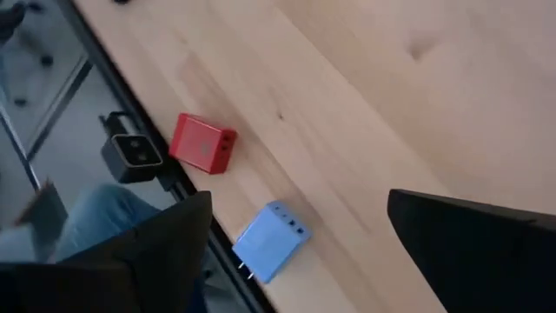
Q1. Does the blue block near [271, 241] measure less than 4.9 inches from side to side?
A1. yes

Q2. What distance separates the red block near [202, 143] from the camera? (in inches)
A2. 10.6 inches

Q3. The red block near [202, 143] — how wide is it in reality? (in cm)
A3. 6.0 centimeters

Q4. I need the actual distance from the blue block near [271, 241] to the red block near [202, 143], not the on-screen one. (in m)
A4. 0.112 meters

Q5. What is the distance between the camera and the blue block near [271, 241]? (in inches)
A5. 9.5 inches

